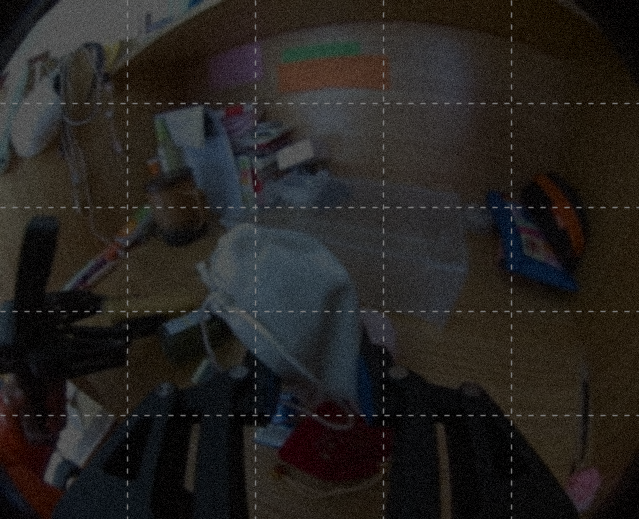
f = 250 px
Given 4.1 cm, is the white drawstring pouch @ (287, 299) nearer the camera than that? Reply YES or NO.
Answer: NO.
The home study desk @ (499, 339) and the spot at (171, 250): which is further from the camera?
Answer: The spot at (171, 250).
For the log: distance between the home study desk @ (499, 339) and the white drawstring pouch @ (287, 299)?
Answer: 23.1 cm.
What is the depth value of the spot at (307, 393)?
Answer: 8.6 cm.
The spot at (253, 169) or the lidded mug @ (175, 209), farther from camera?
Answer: The spot at (253, 169).
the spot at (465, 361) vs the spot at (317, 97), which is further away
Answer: The spot at (317, 97).
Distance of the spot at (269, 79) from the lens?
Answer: 36.7 cm.
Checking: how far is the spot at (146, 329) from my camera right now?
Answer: 18.3 cm.
